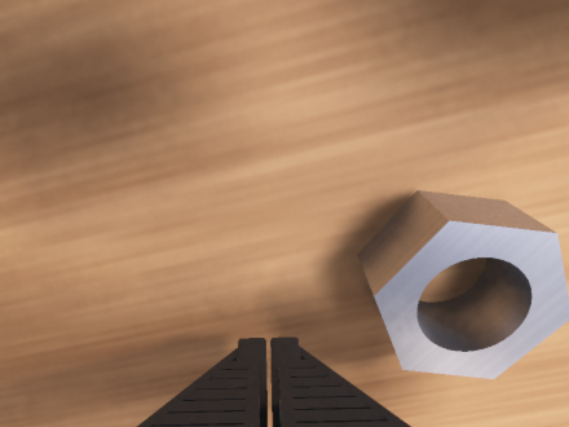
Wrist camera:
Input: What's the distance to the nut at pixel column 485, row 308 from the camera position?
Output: 102 millimeters
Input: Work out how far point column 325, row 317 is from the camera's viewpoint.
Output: 114 millimeters
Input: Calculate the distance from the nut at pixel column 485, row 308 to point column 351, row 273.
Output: 34 millimeters
